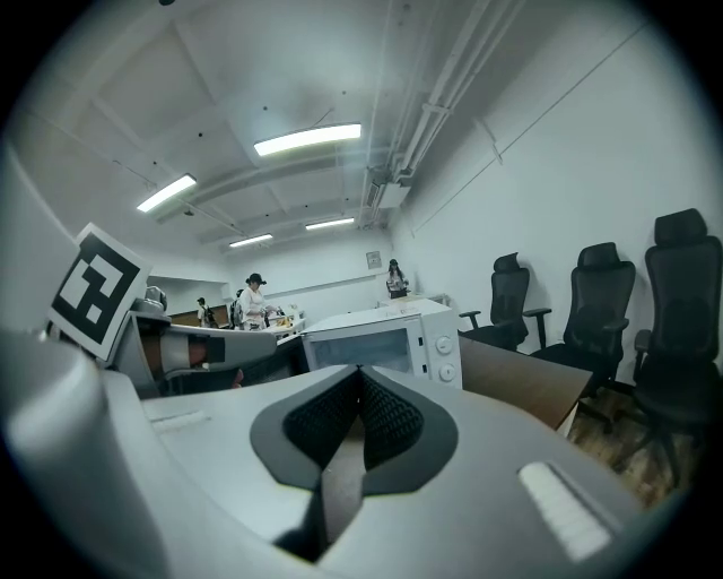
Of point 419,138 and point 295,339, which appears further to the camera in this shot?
point 419,138

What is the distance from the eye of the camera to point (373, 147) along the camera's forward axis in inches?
97.32

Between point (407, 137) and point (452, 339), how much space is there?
10.112ft

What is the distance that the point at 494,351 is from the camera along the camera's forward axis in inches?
22.16

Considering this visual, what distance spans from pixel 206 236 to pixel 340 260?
405.6 cm

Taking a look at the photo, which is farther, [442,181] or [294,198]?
[294,198]

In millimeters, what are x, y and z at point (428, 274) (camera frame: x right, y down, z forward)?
(1347, -220, 3334)

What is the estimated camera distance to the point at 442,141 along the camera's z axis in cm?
197.0

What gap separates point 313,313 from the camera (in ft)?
16.587

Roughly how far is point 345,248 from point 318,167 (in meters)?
2.782

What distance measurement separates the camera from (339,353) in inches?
27.26

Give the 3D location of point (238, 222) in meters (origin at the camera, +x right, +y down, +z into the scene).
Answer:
(-3.284, -1.673, 3.825)

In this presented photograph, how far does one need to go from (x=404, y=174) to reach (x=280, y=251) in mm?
4210

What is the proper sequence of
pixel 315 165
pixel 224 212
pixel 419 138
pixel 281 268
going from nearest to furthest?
pixel 419 138 < pixel 315 165 < pixel 224 212 < pixel 281 268

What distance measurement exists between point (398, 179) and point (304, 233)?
3.274m

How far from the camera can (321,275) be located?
5.106m

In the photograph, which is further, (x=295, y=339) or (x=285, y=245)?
(x=285, y=245)

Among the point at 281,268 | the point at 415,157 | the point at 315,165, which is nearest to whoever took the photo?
the point at 415,157

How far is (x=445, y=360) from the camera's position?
15.15 inches

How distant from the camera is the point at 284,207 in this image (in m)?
3.724

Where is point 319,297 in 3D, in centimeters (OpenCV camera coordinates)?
(-131.4, 39.3, 509.7)

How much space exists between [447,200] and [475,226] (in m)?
0.685

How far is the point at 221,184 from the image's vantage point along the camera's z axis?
2.318 m
